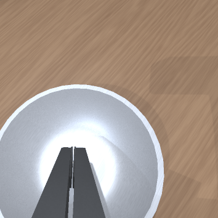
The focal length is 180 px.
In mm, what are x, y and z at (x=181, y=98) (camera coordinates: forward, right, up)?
(152, 53, 8)

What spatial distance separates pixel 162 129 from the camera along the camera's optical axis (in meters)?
0.14

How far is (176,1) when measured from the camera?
198 mm

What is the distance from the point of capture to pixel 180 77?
16.0 centimetres

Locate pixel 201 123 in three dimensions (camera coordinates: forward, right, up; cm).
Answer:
(14.4, 6.4, -1.1)

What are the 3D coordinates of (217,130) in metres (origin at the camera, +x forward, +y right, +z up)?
(0.142, 0.073, -0.015)

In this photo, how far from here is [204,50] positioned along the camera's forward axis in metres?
0.17

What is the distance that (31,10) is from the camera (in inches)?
7.51

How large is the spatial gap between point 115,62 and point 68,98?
0.06 m

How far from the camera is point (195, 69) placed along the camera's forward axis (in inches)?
6.45

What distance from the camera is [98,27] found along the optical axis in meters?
0.18

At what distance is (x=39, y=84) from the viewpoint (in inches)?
6.01

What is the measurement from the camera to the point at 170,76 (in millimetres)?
160
